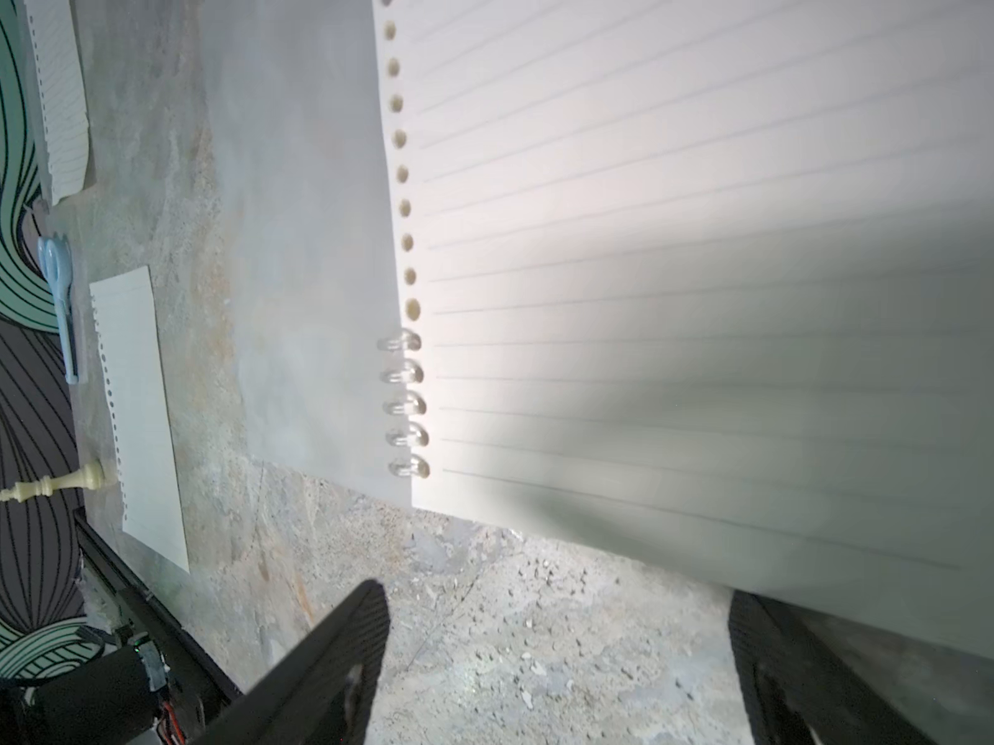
If the gripper moves 80 millimeters in the direction it points, is it still short of the lined page seen at (739, 221), or not? Answer: no
In this picture, the lined page seen at (739, 221) is left of the gripper or right? Reply in plain English. Answer: Easy: right.
In the image seen by the wrist camera, must the arm shift upward or downward to aim at the lined page seen at (739, 221)? Reply in plain English. Answer: Up.
